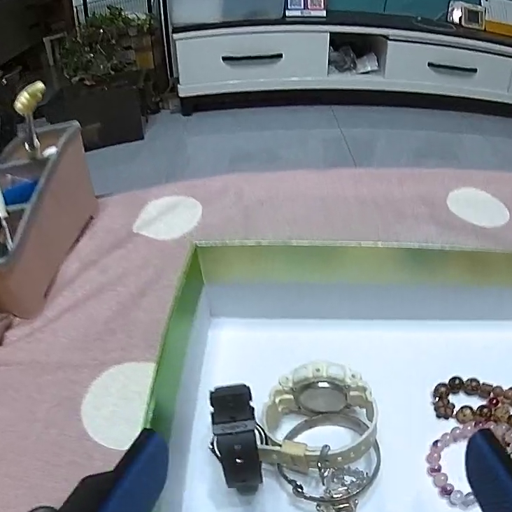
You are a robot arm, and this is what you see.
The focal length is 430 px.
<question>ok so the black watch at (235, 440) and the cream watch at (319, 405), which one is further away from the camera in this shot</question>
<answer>the cream watch</answer>
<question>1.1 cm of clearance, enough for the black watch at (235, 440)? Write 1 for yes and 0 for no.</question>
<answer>0</answer>
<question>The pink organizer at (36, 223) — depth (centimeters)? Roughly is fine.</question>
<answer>30 cm</answer>
